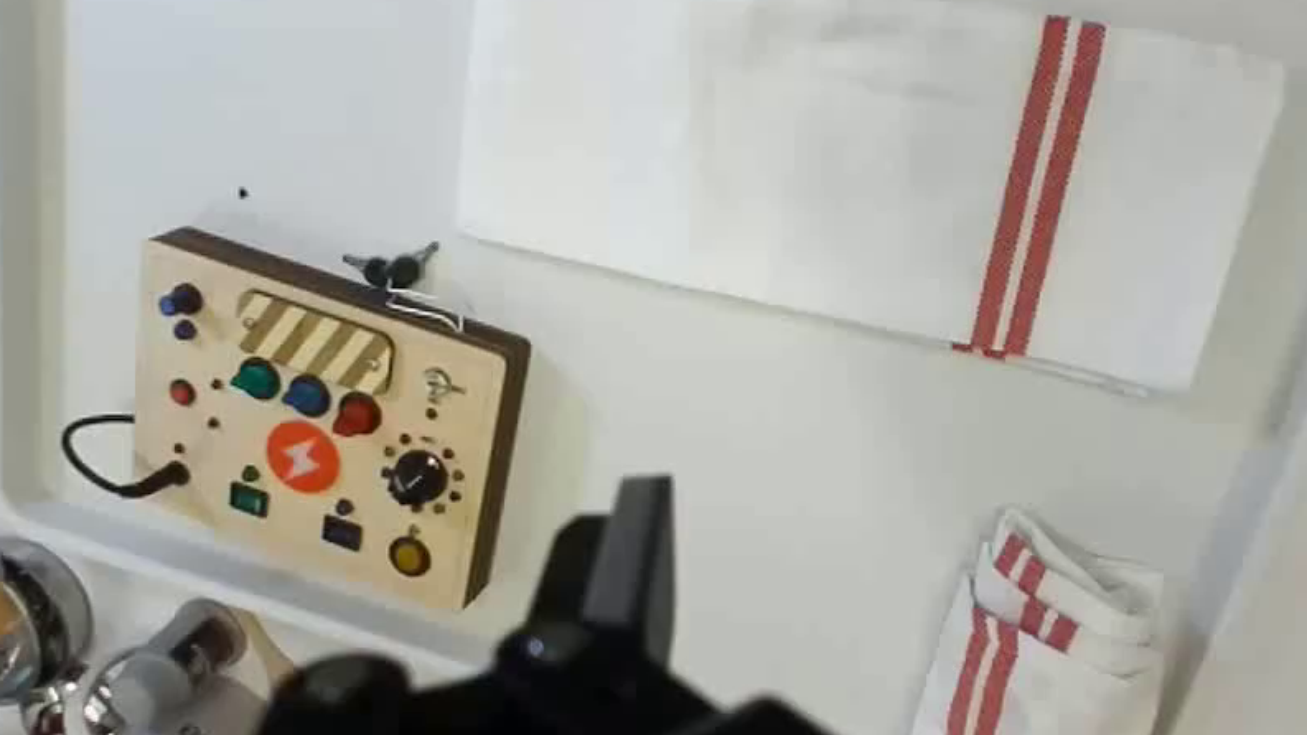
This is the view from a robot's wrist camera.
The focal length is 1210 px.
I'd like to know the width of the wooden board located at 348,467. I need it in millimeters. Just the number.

200

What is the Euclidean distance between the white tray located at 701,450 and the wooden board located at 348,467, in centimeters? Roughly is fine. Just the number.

18

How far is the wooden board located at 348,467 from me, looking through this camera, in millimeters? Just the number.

602

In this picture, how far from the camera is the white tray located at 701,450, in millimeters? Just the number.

592

